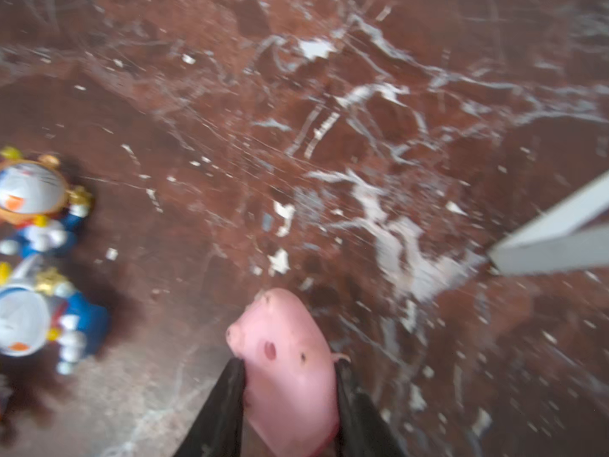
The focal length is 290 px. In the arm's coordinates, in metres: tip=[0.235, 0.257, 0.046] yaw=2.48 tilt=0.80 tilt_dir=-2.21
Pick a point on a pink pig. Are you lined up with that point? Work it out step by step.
Pink pig: pixel (276, 339)
Where the gripper would land if lowered vertically: (281, 371)
Offset right in the picture ~ -0.001 m
Offset up in the picture ~ 0.009 m
Picture right, in the arm's axes = (cos(yaw), sin(yaw)) = (cos(2.48), sin(2.48)) = (-0.789, 0.614)
Picture up, in the arm's axes = (-sin(yaw), cos(yaw)) = (-0.614, -0.789)
Move = offset right * picture right + offset up * picture up = -0.001 * (-0.789, 0.614) + 0.009 * (-0.614, -0.789) = (-0.005, -0.008) m
New position = tip + move = (0.235, 0.257) + (-0.005, -0.008) = (0.230, 0.249) m
Length of the move = sqrt((-0.005)**2 + (-0.008)**2) = 0.009 m
Lined up (within 0.02 m)? 0.009 < 0.02, so yes
